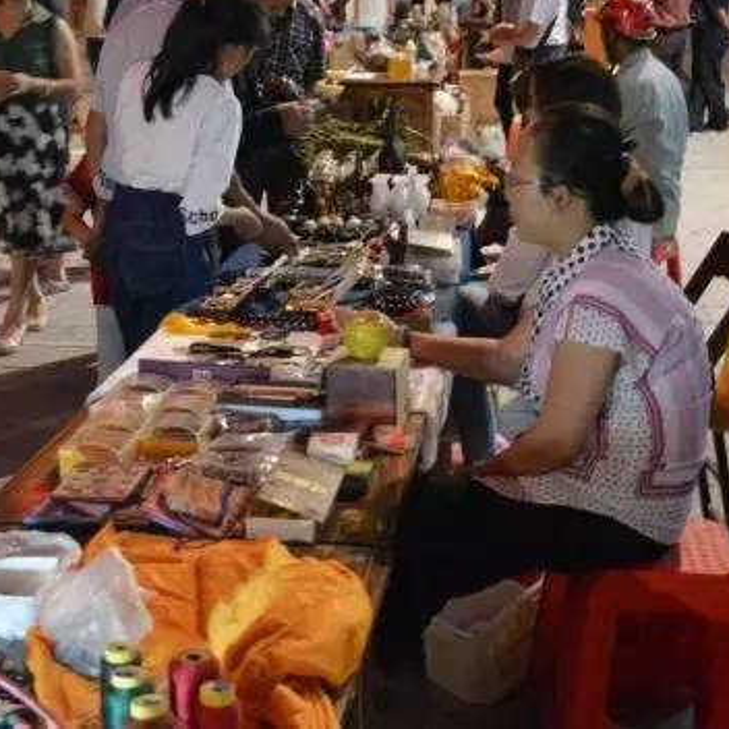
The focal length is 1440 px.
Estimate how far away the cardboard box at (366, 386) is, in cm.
320.5
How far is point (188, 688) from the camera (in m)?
1.930
